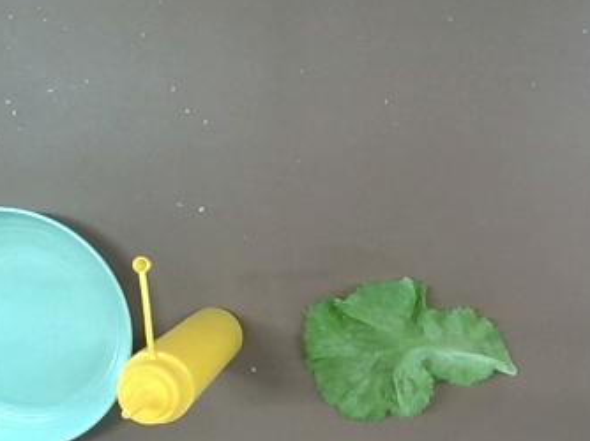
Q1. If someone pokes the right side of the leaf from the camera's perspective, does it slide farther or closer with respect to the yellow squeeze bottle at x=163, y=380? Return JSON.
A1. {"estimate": "closer"}

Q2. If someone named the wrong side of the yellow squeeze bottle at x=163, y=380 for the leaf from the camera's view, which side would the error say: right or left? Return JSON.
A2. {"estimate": "left"}

